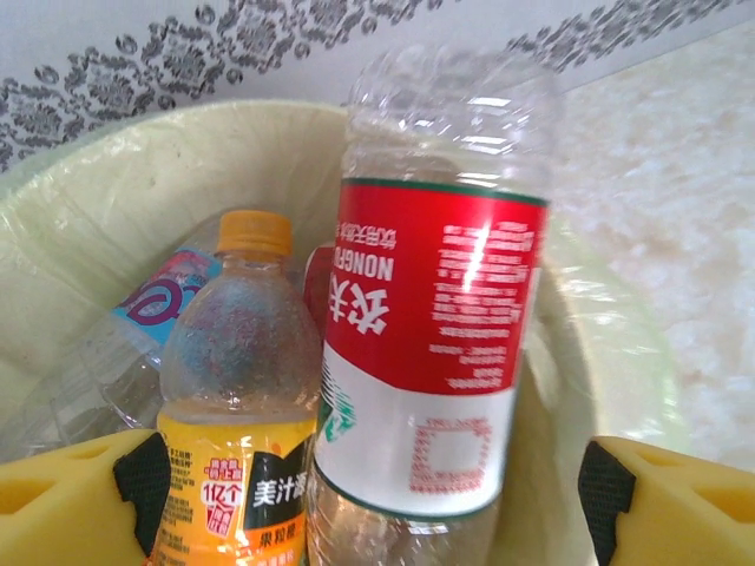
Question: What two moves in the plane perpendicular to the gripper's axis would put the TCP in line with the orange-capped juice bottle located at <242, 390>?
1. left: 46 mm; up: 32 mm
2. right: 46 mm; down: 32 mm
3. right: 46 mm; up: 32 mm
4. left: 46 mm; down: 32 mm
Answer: 4

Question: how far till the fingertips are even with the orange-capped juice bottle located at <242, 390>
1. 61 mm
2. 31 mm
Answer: 1

